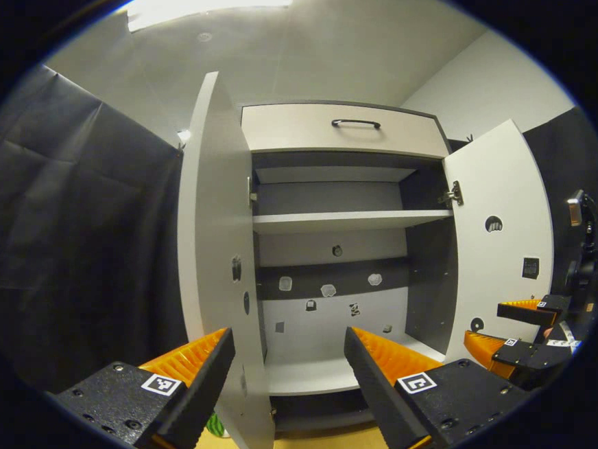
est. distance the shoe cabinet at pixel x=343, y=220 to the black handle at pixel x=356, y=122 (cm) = 26.2
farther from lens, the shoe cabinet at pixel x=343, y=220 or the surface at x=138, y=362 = surface at x=138, y=362
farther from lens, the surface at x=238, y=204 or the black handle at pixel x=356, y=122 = black handle at pixel x=356, y=122
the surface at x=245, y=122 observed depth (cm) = 44.3
